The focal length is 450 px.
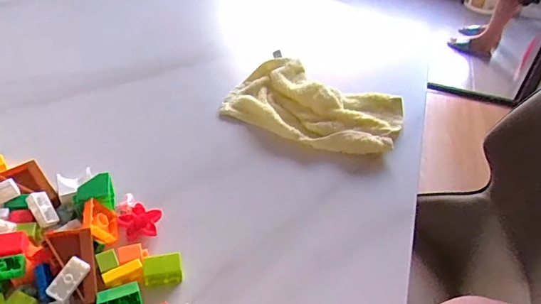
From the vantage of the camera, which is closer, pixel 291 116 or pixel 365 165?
pixel 365 165

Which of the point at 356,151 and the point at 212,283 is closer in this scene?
the point at 212,283

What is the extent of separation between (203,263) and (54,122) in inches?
12.08

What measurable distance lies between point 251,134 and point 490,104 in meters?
1.806

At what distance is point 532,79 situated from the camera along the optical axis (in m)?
2.526

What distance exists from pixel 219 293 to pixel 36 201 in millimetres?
191

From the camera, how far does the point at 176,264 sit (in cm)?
38.5

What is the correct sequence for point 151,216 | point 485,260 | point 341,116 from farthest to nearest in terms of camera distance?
point 485,260, point 341,116, point 151,216

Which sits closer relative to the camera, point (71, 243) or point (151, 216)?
point (71, 243)

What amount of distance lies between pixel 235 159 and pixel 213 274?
0.147 metres

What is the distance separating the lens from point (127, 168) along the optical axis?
1.666 ft

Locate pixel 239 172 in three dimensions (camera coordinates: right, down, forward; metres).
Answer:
(-0.034, 0.022, 0.492)

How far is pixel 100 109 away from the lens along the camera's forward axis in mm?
591

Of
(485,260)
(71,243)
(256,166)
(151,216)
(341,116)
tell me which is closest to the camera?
(71,243)

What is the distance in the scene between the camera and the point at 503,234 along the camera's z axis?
67.2cm

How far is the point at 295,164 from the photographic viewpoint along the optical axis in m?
0.517

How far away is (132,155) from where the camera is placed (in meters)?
0.527

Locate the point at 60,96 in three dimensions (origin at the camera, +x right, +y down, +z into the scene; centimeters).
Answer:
(-28.3, -7.4, 61.0)

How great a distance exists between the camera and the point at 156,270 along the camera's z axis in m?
0.380

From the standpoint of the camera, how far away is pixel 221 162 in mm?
504

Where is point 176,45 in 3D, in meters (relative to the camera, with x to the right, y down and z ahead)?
(-0.144, -0.164, 0.701)

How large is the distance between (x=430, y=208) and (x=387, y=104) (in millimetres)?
375

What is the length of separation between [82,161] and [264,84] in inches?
9.82
